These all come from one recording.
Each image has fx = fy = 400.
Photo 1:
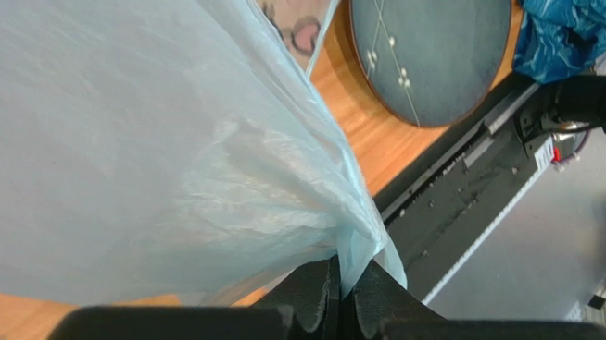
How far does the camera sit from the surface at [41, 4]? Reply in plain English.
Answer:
Around 8.8 in.
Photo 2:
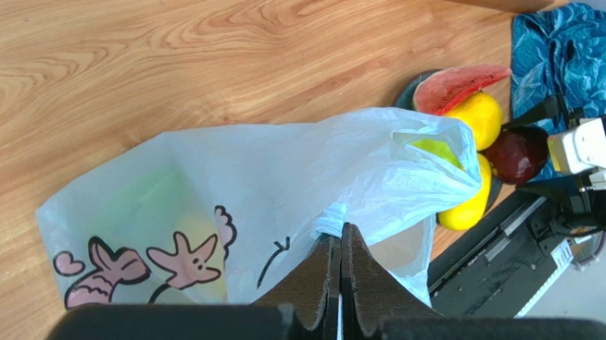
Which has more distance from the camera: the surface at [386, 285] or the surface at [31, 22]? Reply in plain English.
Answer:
My answer is the surface at [31, 22].
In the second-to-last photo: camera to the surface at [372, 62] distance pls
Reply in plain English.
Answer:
13.0 in.
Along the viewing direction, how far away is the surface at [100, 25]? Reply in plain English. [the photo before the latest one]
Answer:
9.1 in from the camera.
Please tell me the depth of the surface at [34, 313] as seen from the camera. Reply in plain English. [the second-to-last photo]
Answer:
10.1 in, roughly.
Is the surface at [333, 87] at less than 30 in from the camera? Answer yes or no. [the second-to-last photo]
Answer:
Yes.
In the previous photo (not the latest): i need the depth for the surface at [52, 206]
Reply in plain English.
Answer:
9.1 in.
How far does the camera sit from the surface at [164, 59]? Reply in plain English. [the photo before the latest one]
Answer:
Its depth is about 9.6 in.
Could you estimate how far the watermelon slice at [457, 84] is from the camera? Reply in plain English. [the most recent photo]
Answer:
I'd say 17.1 in.
